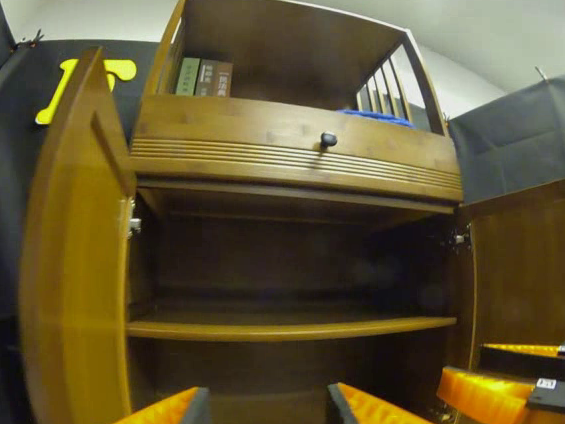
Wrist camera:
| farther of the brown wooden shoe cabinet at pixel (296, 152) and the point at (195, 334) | the brown wooden shoe cabinet at pixel (296, 152) |
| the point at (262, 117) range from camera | 47.6 cm |
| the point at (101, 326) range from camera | 22.8 cm |
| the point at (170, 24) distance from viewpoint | 52.9 cm |
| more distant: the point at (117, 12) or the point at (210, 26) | the point at (117, 12) |
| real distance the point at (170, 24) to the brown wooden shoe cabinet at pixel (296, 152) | 42.9 cm |
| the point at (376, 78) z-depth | 96.8 cm |
